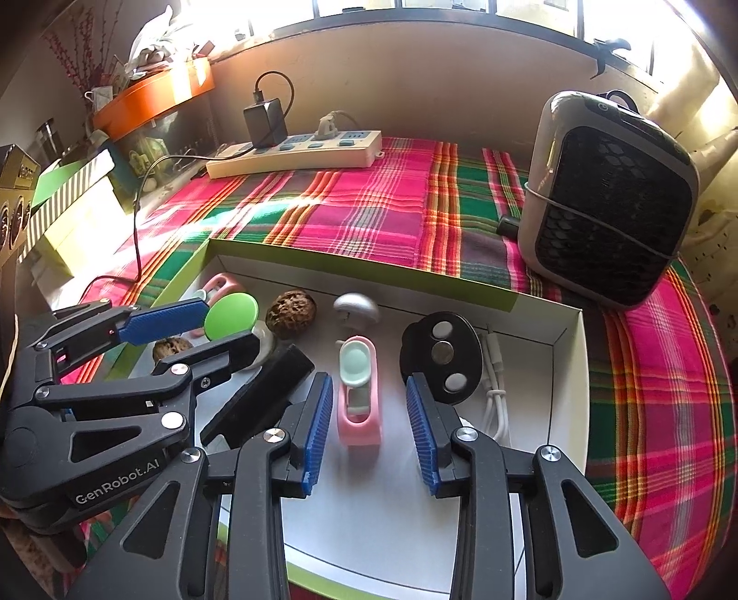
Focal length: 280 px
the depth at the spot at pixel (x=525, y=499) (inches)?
2in
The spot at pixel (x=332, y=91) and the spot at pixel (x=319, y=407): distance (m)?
0.49m
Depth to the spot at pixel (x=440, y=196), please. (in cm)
25cm
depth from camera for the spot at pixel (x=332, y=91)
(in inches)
15in
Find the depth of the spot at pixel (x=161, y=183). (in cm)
39cm
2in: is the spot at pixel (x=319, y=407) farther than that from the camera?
yes
